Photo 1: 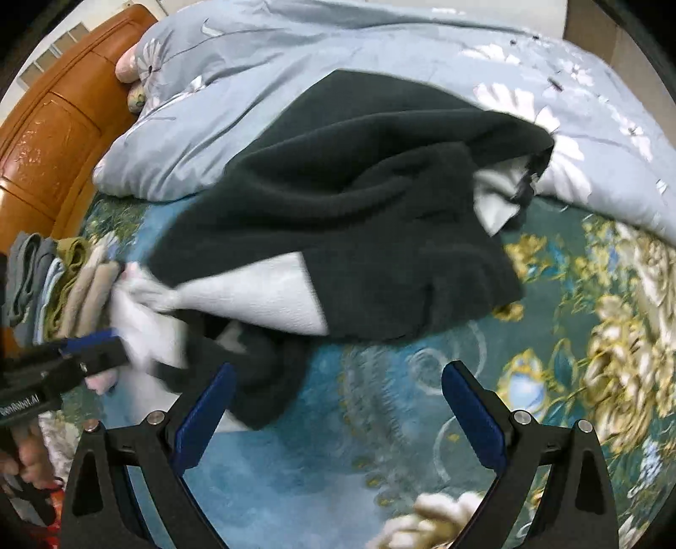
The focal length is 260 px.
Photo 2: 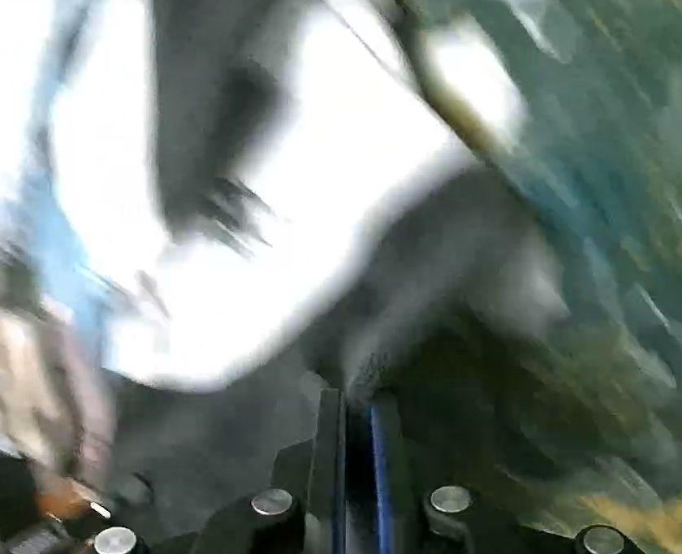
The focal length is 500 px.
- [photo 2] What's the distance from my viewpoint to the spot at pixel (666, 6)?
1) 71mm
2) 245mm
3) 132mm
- 3)
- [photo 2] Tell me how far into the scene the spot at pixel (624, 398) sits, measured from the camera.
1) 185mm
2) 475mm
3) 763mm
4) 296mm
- 1)
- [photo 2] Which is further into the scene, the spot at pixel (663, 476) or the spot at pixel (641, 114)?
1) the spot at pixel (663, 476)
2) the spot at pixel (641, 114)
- 1)
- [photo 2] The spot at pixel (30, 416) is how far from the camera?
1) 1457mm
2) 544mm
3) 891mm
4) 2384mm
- 2)
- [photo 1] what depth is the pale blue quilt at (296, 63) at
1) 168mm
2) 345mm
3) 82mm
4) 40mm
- 2)
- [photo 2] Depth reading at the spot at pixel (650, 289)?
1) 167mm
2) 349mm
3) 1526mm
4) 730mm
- 1)
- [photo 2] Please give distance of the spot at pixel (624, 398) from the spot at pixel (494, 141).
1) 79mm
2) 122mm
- 2)
